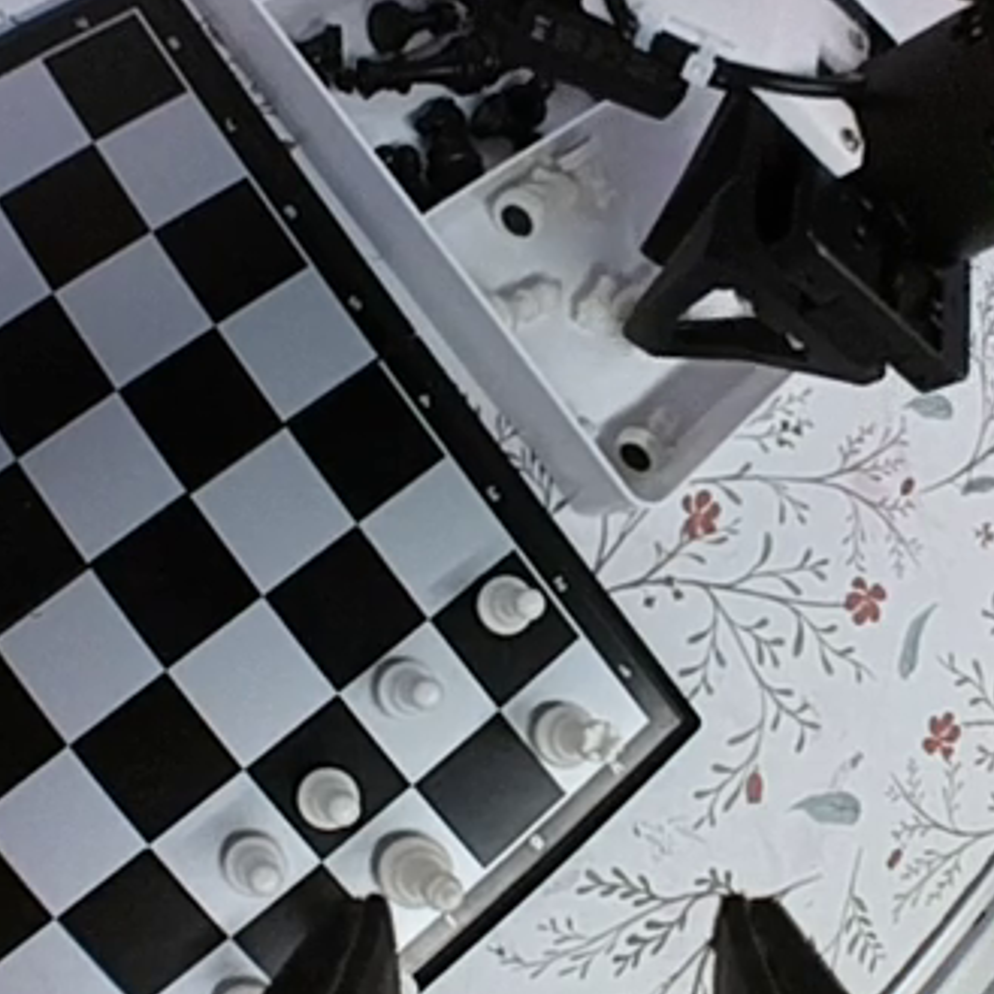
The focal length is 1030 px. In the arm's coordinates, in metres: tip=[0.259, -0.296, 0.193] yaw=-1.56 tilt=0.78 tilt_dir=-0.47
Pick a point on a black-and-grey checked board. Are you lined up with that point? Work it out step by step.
Black-and-grey checked board: at (40, 481)
Spot straight below the gripper: (281, 768)
Offset right in the image ≈ -0.063 m
Offset up in the image ≈ 0.069 m
Image right, in the arm's axes = (cos(yaw), sin(yaw)) = (cos(-1.56), sin(-1.56)) = (0.011, -1.000)
Image up, in the arm's axes = (-sin(yaw), cos(yaw)) = (1.000, 0.011)
Move = offset right · image right + offset up · image up = -0.063 · (0.011, -1.000) + 0.069 · (1.000, 0.011) = (0.068, 0.064) m
Target = tip + move = (0.259, -0.296) + (0.068, 0.064) = (0.327, -0.232) m
Length of the move = √(0.068² + 0.064²) = 0.093 m
Lined up (within 0.02 m)? 0.093 ≥ 0.02, so no
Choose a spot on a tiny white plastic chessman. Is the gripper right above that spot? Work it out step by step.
Tiny white plastic chessman: at (512, 602)
Spot straight below the gripper: (281, 768)
Offset right in the image ≈ 0.060 m
Offset up in the image ≈ 0.044 m
Image right, in the arm's axes = (cos(yaw), sin(yaw)) = (cos(-1.56), sin(-1.56)) = (0.011, -1.000)
Image up, in the arm's axes = (-sin(yaw), cos(yaw)) = (1.000, 0.011)
Move = offset right · image right + offset up · image up = 0.060 · (0.011, -1.000) + 0.044 · (1.000, 0.011) = (0.045, -0.060) m
Target = tip + move = (0.259, -0.296) + (0.045, -0.060) = (0.304, -0.356) m
Length of the move = √(0.045² + (-0.060)²) = 0.075 m
Lined up (within 0.02 m)? 0.075 ≥ 0.02, so no
